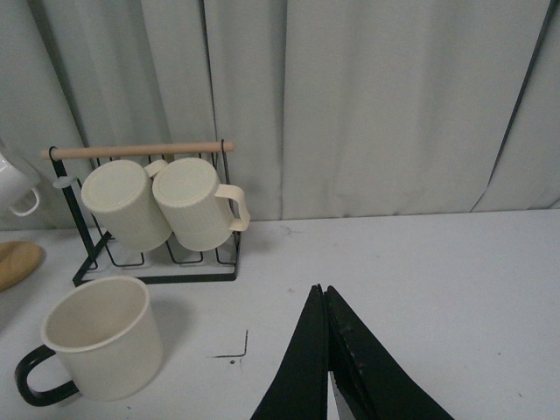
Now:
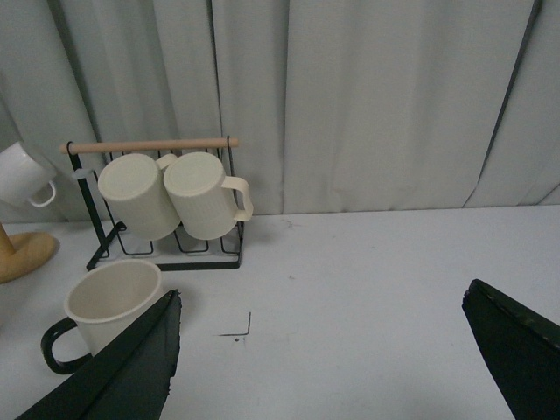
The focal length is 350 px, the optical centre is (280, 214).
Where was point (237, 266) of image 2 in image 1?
[233, 278]
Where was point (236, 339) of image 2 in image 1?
[232, 362]
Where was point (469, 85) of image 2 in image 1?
[480, 84]
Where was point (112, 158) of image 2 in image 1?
[99, 164]
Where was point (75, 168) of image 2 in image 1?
[59, 175]
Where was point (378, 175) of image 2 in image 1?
[382, 179]
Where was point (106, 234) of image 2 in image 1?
[94, 244]
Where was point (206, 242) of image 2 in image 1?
[201, 253]
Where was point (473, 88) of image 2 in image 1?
[485, 87]
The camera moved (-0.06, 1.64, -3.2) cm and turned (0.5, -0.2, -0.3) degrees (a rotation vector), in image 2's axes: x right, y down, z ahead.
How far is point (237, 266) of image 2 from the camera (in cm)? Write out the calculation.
In image 1: (233, 278)
Lens distortion: small
Without the rotation = (233, 278) rotated by (-0.5, 0.2, 0.3) degrees = (234, 281)
Shift in y = 281 − 266 = 15 px
Pixels from centre = 281 − 214 = 67 px
Depth = (focal length × move down − pixels from centre × move ahead) ÷ shift = (350 × 1.64 − 67 × (-3.2)) ÷ 15 = (574 − (-214.4)) ÷ 15 = 788.4 ÷ 15 = 52.6 cm
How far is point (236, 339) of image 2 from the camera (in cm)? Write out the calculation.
In image 1: (232, 362)
Lens distortion: small
Without the rotation = (232, 362) rotated by (-0.5, 0.2, 0.3) degrees = (232, 365)
Shift in y = 365 − 339 = 26 px
Pixels from centre = 365 − 214 = 151 px
Depth = (focal length × move down − pixels from centre × move ahead) ÷ shift = (350 × 1.64 − 151 × (-3.2)) ÷ 26 = (574 − (-483.2)) ÷ 26 = 1057.2 ÷ 26 = 40.7 cm
